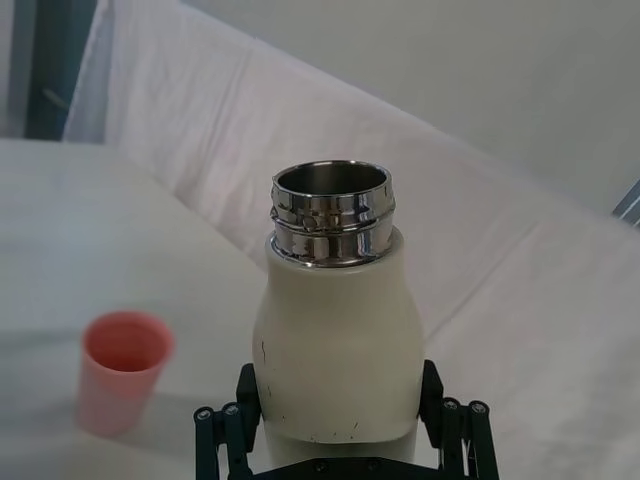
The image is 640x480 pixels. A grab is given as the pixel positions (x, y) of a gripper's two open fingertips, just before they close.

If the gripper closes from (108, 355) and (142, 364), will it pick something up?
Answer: No

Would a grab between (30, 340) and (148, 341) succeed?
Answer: No

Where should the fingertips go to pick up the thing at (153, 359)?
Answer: [[61, 358], [178, 373]]

